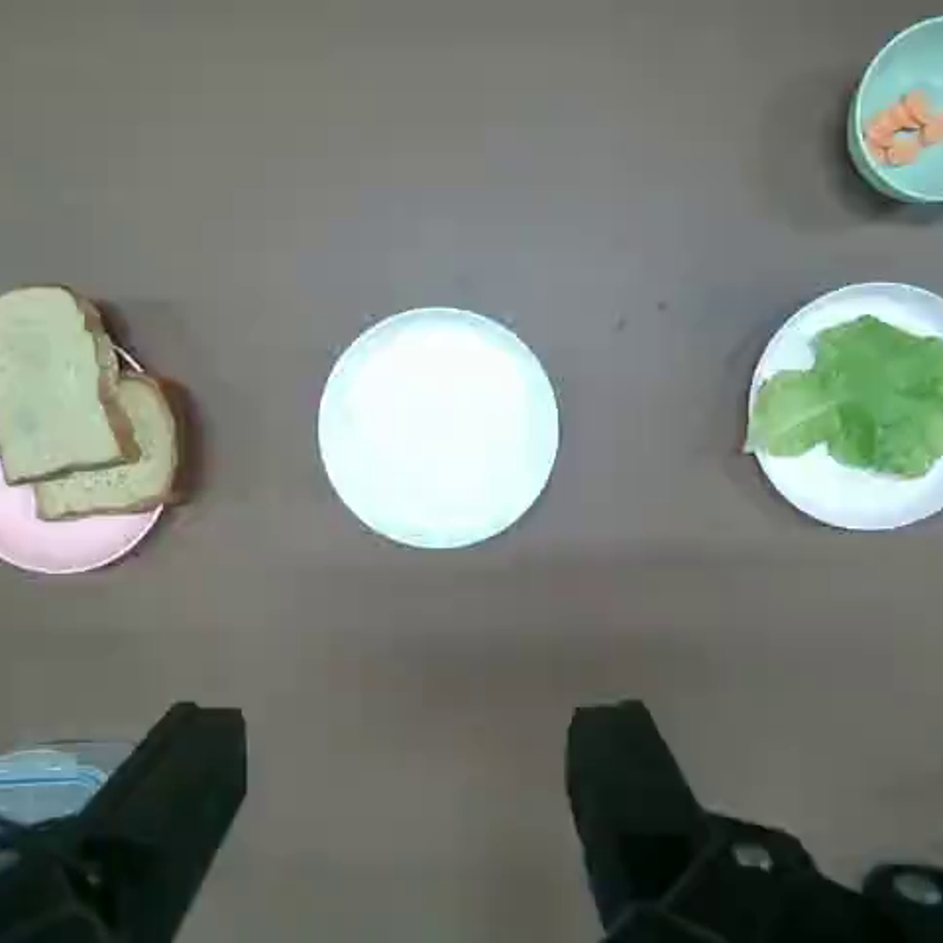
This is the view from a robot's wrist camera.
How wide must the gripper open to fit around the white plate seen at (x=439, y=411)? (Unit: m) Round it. Roughly 0.18 meters.
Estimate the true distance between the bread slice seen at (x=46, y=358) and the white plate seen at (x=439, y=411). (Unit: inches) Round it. My estimate is 12 inches.
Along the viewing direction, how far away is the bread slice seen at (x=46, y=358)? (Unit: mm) The camera is 588 millimeters from the bread slice seen at (x=46, y=358).
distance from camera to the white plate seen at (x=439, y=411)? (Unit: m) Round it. 0.60 meters, roughly.
